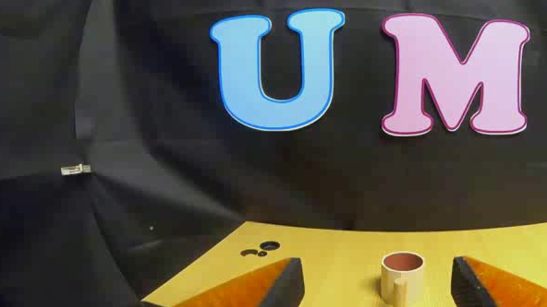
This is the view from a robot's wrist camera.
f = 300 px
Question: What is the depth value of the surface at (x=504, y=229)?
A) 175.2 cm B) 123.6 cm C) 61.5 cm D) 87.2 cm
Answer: C)

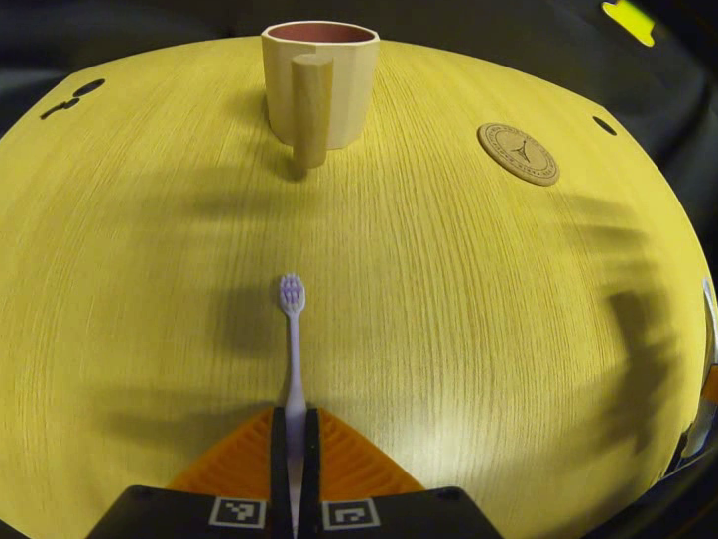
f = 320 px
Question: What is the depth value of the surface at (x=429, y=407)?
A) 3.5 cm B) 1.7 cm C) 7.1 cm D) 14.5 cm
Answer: D)

